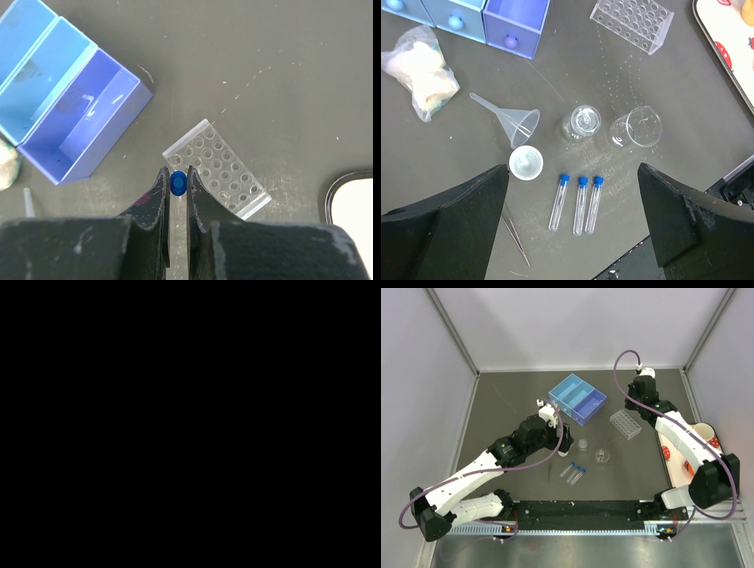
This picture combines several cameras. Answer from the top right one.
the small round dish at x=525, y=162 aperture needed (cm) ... 5
